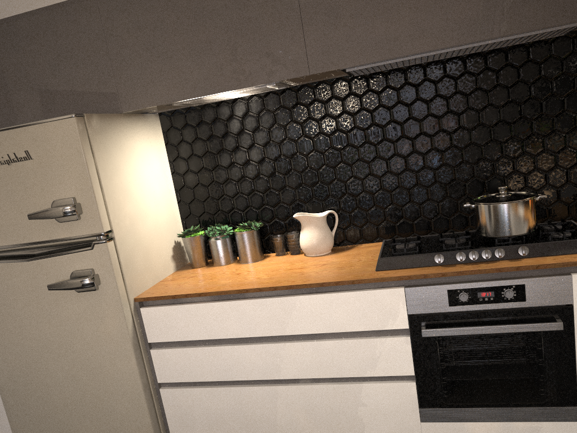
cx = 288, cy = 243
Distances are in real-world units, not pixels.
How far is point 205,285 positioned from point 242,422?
0.65 m

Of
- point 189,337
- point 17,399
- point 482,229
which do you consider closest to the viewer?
point 482,229

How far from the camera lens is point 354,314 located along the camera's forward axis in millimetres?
2021

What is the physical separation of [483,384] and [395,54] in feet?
4.41

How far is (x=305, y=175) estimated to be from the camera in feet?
8.32

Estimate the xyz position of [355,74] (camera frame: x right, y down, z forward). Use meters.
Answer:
(0.31, -0.77, 2.28)

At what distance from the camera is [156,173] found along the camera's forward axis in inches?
101

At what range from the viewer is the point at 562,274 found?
182cm

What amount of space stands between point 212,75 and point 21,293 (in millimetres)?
1309

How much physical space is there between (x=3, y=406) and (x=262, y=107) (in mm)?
2044

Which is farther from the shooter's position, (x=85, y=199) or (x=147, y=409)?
(x=147, y=409)

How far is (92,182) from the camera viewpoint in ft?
6.80

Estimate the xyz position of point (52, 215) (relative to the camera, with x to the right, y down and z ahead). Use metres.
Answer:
(-0.98, -0.12, 2.07)

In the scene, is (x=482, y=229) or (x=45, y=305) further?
(x=45, y=305)

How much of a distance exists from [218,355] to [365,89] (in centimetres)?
141

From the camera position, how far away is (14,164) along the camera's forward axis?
6.94 feet

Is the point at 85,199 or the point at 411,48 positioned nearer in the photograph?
the point at 411,48

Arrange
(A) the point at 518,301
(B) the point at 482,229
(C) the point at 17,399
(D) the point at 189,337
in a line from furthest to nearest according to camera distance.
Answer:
(C) the point at 17,399, (D) the point at 189,337, (B) the point at 482,229, (A) the point at 518,301

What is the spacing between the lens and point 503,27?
1.87 m

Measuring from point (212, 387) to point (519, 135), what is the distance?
71.0 inches

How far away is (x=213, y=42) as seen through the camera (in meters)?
2.15

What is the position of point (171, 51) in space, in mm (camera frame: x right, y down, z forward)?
(-516, -848, 2201)

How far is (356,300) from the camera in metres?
2.01
